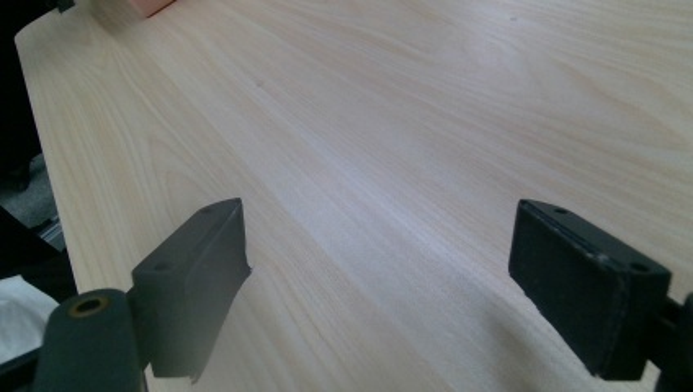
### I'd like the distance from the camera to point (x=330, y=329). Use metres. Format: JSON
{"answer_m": 0.140}

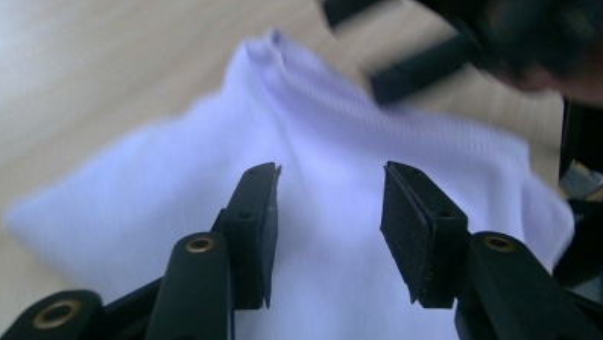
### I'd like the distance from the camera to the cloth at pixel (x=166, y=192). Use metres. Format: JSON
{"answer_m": 0.172}

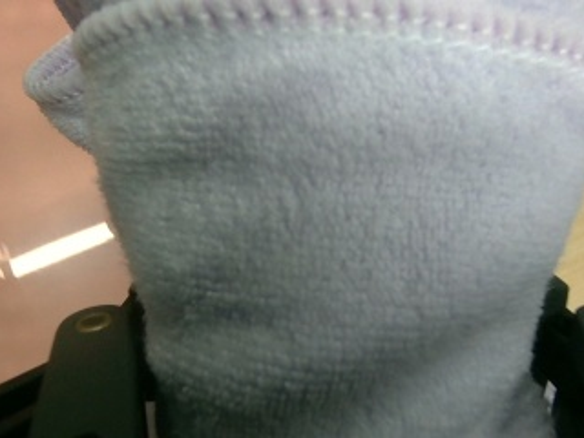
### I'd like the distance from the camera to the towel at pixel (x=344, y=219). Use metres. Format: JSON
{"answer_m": 0.053}

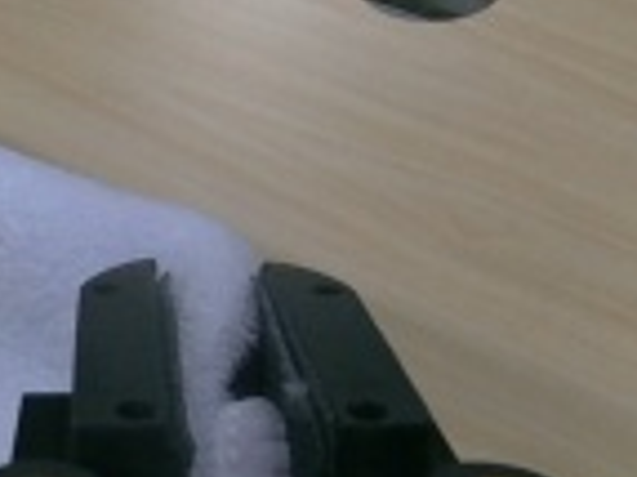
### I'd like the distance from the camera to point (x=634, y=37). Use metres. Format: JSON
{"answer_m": 0.318}

